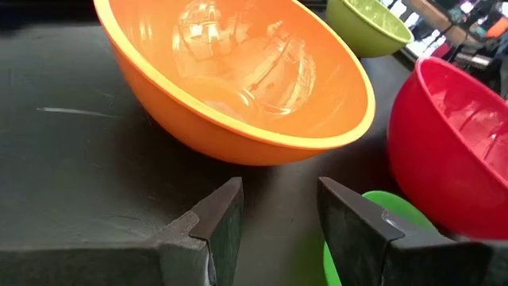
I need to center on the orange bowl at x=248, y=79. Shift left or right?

left

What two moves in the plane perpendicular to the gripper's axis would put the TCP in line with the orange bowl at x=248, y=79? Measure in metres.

left by 0.020 m; up by 0.028 m

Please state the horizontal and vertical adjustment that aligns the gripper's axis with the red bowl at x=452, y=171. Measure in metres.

right by 0.165 m; down by 0.044 m

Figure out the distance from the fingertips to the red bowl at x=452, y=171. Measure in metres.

0.203 m

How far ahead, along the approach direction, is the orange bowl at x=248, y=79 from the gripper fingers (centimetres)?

19.4 cm

